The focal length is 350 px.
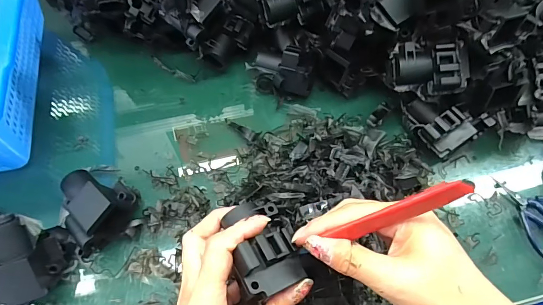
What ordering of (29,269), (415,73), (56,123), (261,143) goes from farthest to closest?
(56,123)
(261,143)
(415,73)
(29,269)

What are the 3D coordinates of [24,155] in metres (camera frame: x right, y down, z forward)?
(-0.260, 0.003, 0.370)

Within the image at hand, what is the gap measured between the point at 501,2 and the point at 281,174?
0.26m

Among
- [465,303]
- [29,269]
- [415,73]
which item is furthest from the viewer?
[415,73]

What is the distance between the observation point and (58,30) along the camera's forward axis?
0.52m

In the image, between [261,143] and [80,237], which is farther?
[261,143]

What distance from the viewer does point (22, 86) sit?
372mm

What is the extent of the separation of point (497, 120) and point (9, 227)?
476 mm

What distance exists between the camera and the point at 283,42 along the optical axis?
436 millimetres

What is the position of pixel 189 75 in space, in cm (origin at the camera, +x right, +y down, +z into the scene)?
(-10.2, -9.6, 43.9)

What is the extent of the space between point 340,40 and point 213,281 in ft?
0.92

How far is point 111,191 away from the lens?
34.6cm

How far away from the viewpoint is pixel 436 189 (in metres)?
0.19

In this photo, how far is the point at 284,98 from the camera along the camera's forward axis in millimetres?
433

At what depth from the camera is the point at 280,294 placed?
233 mm

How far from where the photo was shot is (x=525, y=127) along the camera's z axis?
0.38 metres

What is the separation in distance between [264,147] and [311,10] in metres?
0.16

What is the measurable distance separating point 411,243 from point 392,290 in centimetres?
2.8

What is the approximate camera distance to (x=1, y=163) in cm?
35.2

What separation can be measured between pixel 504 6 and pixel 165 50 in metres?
0.38

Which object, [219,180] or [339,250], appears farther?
[219,180]

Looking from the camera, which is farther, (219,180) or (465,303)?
(219,180)

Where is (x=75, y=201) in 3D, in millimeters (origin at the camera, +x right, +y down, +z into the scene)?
(-181, 45, 326)
